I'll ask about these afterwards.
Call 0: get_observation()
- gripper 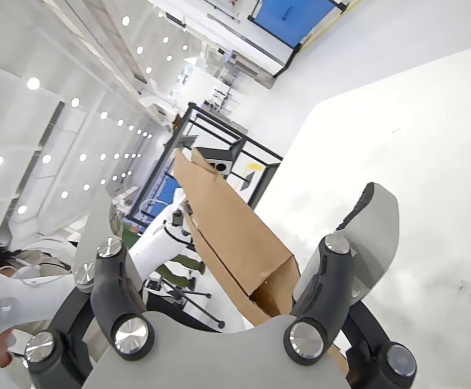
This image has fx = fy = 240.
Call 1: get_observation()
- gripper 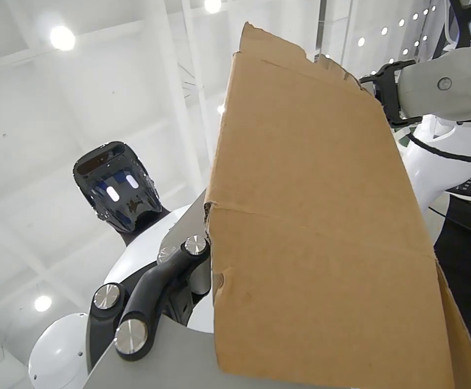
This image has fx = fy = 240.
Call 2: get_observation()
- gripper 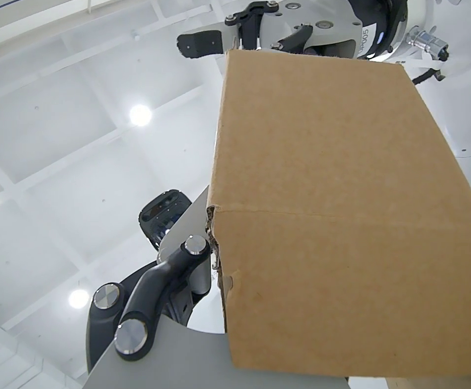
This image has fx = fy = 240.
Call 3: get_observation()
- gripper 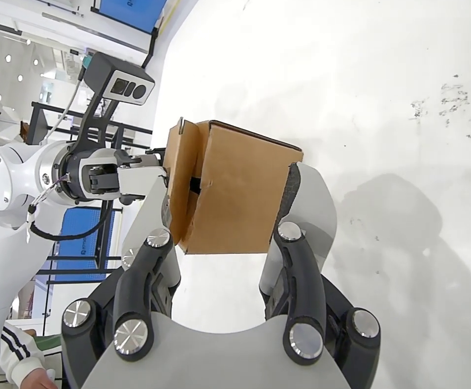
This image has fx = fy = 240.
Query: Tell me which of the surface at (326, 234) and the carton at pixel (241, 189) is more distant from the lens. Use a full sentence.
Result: Of the surface at (326, 234) and the carton at pixel (241, 189), the more remote from the camera is the carton at pixel (241, 189).
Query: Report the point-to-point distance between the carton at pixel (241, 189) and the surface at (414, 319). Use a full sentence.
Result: distance from the carton at pixel (241, 189) to the surface at (414, 319) is roughly 0.11 m
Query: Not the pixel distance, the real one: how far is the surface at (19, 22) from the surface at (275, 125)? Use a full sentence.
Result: The straight-line distance between the surface at (19, 22) and the surface at (275, 125) is 4.48 m.
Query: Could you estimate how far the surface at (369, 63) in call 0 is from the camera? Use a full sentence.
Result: As far as I can tell, the surface at (369, 63) in call 0 is 1.89 m from the camera.
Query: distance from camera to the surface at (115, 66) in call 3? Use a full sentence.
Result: The distance from the camera to the surface at (115, 66) in call 3 comes out to 0.21 m.
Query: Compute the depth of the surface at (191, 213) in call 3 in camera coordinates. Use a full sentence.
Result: The surface at (191, 213) in call 3 lies at roughly 0.15 m from the camera.
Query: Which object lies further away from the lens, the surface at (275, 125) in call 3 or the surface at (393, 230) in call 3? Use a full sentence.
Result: Out of the surface at (275, 125) in call 3 and the surface at (393, 230) in call 3, the one further from the camera is the surface at (275, 125) in call 3.
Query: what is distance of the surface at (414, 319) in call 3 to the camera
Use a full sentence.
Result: From the lens, the surface at (414, 319) in call 3 is about 0.11 m away.
